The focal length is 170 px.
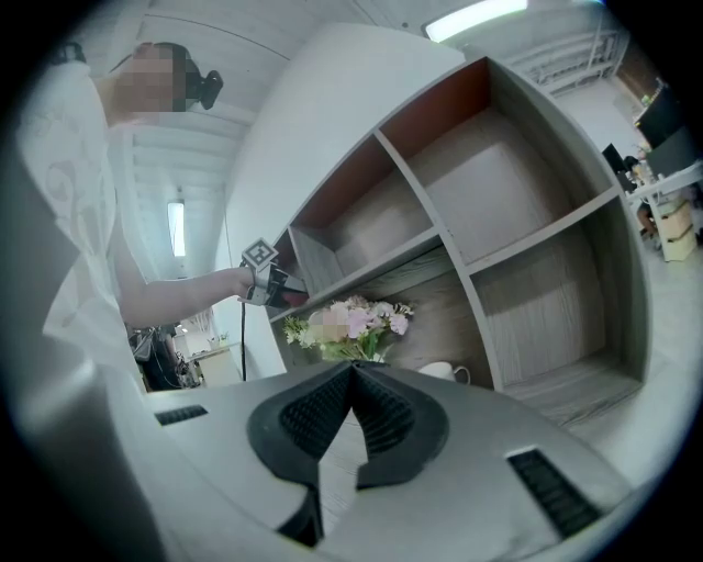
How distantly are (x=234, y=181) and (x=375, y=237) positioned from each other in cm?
178.5

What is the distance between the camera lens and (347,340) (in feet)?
1.216

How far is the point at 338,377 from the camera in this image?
3.46 inches

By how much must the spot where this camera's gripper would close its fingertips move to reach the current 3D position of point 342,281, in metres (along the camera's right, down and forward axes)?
(-0.011, -0.044, 0.213)

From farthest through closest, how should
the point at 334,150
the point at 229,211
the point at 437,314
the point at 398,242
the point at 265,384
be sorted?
1. the point at 229,211
2. the point at 334,150
3. the point at 398,242
4. the point at 437,314
5. the point at 265,384

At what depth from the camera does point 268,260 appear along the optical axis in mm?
356

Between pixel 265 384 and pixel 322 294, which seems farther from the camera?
pixel 322 294

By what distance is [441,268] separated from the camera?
316 mm

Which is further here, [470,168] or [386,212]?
[386,212]

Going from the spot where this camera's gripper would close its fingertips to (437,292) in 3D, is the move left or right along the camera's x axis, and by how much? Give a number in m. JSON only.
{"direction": "right", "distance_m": 0.190}

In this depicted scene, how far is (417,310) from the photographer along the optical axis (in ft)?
1.173

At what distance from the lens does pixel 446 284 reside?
1.032ft

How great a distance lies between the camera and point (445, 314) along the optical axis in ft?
1.052

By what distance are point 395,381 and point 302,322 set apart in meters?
0.336

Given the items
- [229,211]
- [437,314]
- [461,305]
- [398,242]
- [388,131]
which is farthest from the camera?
[229,211]

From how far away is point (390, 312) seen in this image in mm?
360

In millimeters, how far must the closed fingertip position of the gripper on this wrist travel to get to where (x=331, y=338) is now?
293

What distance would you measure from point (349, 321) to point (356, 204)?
314 millimetres

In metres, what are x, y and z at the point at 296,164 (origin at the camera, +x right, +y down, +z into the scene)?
(-0.247, -0.507, 0.639)

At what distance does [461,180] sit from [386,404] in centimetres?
38.7

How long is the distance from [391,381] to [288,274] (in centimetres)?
35.7

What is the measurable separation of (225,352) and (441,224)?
1601 mm

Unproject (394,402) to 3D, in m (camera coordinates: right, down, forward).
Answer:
(0.020, 0.058, 0.064)

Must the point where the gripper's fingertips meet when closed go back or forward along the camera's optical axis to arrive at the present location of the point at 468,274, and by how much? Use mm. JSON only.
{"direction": "forward", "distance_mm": 79}

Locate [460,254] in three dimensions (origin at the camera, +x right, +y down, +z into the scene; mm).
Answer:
(218, -46, 293)

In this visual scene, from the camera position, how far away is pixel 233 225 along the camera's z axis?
4.481 feet

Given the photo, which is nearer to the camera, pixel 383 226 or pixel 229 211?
pixel 383 226
